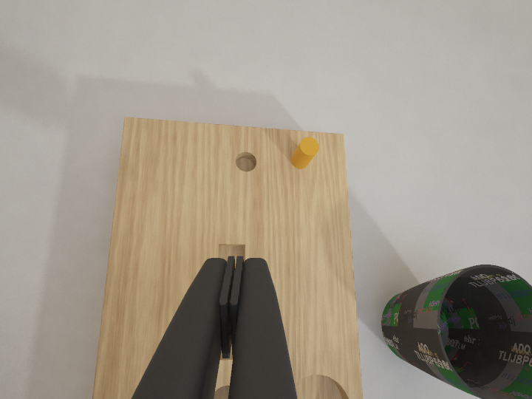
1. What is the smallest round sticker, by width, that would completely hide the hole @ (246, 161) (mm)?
10
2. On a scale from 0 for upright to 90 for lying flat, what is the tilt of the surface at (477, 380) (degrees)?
7
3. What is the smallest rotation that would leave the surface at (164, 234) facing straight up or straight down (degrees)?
0
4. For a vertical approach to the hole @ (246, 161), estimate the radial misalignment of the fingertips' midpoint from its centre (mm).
61
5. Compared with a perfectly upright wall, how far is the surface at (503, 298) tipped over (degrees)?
6
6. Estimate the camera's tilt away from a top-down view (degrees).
20
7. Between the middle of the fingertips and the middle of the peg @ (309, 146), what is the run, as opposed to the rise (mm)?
72
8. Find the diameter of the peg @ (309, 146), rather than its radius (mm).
9
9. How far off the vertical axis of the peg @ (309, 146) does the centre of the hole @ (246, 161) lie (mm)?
27
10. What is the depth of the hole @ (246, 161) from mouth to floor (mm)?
8
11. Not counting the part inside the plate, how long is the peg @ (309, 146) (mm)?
17
